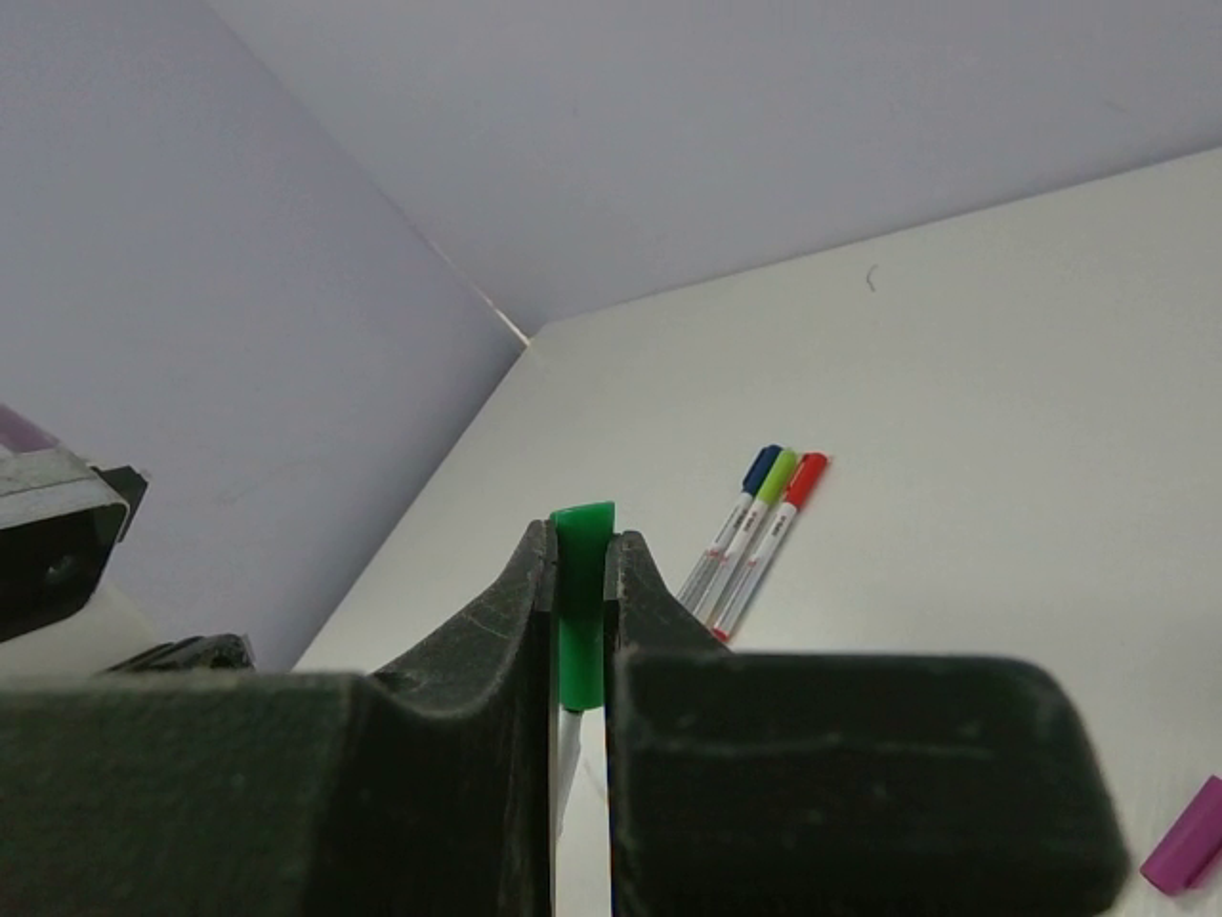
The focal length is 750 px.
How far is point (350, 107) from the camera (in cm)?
78.7
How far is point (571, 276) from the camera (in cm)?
84.9
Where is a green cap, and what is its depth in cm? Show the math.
Pixel: (583, 526)
Edge pixels: (583, 507), (583, 709)
Apparent size = 709 − 507 = 202 px
Physical size ≈ 3.7 cm
Distance from the camera = focal length × physical size ÷ apparent size = 750 × 3.7 ÷ 202 = 13.7 cm
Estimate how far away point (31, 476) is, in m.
0.18
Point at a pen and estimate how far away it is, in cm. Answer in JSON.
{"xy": [753, 482], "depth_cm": 50.0}
